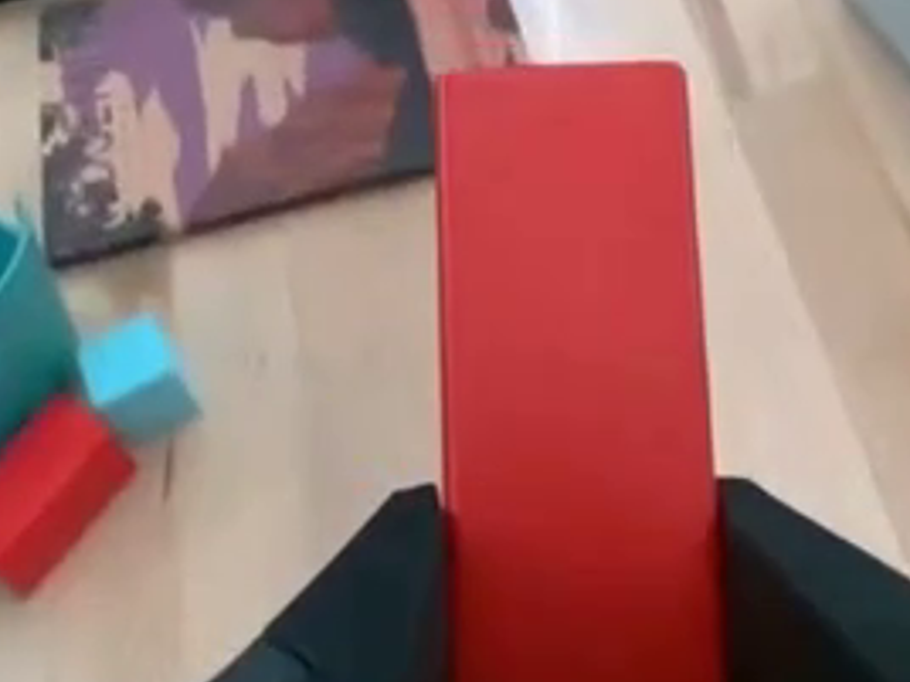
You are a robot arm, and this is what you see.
Question: Should the camera swing right or left to carry the cyan block seen at 134,371 away from the centre of the view?
A. right
B. left
Answer: A

Question: Is the cyan block seen at 134,371 farther from the right or left edge of the photo?
A. right
B. left
Answer: A

